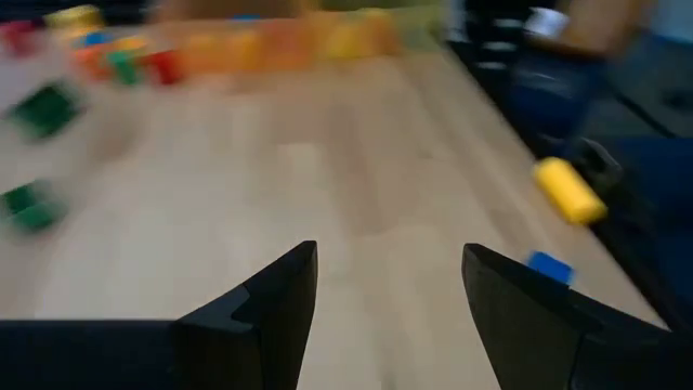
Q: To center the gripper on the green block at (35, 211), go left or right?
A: left
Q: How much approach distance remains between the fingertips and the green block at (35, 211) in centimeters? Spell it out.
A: seventeen centimetres
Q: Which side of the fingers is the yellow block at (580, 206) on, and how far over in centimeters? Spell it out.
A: right twenty centimetres
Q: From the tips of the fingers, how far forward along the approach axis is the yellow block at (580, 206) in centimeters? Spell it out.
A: twenty centimetres
